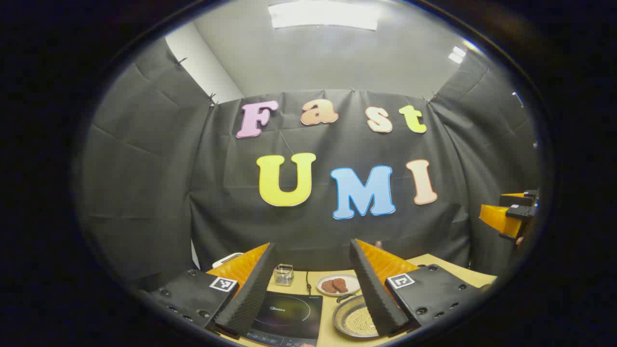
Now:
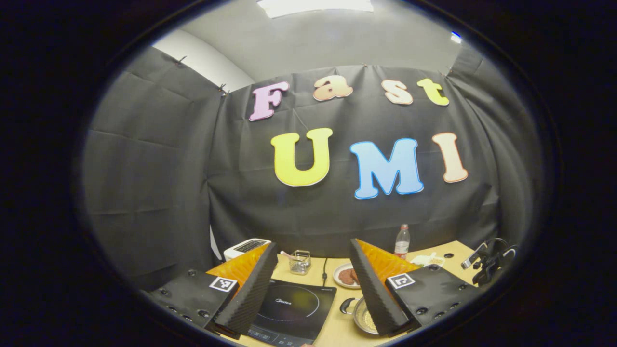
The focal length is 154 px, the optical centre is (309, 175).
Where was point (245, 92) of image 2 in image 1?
[234, 106]
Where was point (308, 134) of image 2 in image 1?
[293, 157]
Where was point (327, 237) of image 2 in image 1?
[306, 253]
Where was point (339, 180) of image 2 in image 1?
[319, 202]
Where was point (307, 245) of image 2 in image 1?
[288, 260]
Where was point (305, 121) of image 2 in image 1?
[290, 144]
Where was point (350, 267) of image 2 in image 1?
[331, 277]
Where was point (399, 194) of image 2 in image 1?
[373, 215]
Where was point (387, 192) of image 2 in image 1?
[362, 213]
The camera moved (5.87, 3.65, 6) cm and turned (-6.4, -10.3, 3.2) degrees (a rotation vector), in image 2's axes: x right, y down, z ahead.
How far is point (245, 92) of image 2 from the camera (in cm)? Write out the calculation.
Match in image 1: (234, 106)
Lens distortion: too large to triangulate
Depth by eye ~ 102.4 cm
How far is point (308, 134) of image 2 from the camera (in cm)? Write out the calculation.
Match in image 1: (293, 157)
Lens distortion: too large to triangulate
Depth by eye ~ 80.7 cm
